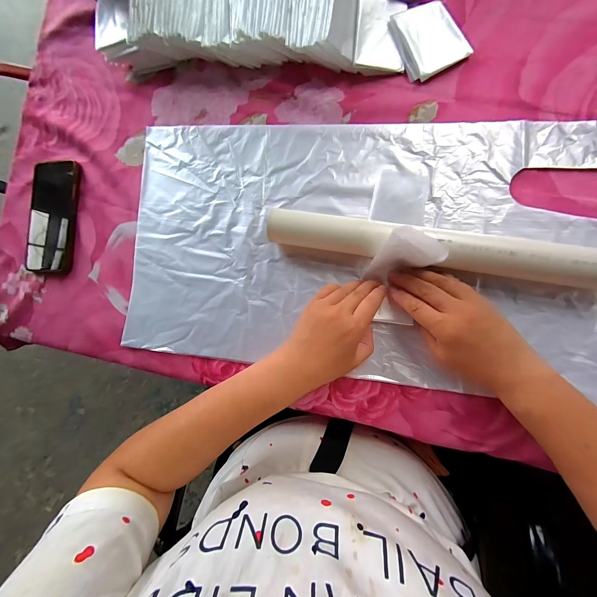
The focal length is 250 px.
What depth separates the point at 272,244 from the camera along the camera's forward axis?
0.321 metres

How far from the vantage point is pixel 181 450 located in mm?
236

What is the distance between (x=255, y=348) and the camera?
0.321 m

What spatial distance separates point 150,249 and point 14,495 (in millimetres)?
1445

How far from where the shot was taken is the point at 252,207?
0.326m

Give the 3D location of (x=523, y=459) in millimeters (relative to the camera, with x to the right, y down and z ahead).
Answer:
(236, 168, 267)

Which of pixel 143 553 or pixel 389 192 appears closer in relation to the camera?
pixel 143 553

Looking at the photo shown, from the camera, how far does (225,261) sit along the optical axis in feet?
1.082

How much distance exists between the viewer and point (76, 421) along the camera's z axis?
0.971m

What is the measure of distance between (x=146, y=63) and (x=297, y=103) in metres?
0.217

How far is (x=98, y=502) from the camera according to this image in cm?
21.2

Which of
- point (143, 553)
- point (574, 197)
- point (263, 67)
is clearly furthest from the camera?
point (263, 67)

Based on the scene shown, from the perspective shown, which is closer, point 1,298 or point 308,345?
point 308,345

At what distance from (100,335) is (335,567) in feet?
1.227

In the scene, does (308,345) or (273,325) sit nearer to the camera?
(308,345)

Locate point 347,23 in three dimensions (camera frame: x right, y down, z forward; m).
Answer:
(0.057, -0.318, 0.295)

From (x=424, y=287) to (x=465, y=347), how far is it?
0.219 feet

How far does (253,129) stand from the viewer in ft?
1.079

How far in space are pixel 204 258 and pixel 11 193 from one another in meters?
0.325

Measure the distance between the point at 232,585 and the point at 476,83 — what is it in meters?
0.513

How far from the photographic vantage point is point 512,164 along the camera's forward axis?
27.6 centimetres

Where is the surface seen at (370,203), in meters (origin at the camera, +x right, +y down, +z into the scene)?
(0.085, -0.112, 0.301)

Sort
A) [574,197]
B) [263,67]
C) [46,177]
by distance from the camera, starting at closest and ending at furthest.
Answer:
[574,197], [263,67], [46,177]
